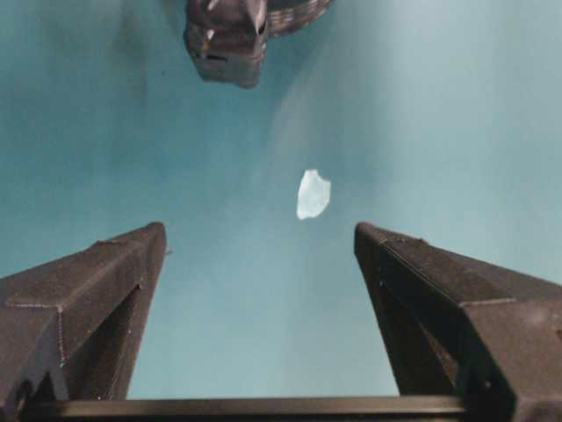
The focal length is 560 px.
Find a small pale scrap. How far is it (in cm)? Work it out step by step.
Location: (313, 194)
Opposite edges: (311, 218), (316, 169)
Apparent size = sqrt((316 - 311)**2 + (218 - 169)**2) = 49 px
True size ~ 1.8 cm
Distance = focal length * true size / apparent size = 560 * 1.8 / 49 = 20.6 cm
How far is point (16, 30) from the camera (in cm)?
21.0
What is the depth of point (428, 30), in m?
0.21
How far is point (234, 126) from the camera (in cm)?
21.0
